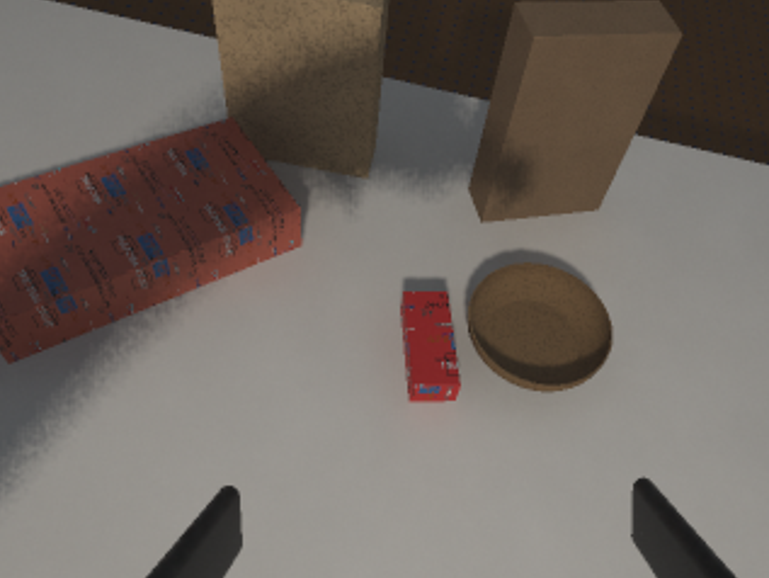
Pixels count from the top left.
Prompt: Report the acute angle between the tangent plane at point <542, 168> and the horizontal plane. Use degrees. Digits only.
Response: 90

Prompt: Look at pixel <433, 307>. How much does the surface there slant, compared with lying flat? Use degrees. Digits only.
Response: 0

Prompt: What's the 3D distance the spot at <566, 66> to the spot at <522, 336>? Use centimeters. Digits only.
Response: 19.2

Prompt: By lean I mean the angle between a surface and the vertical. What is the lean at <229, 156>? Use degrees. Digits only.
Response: 90

